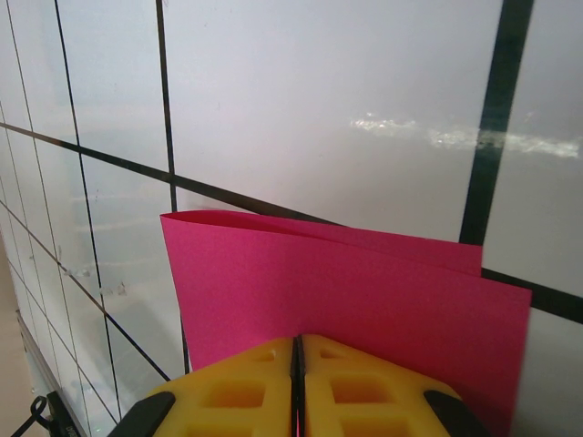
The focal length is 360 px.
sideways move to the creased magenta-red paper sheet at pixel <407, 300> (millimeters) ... right: 21
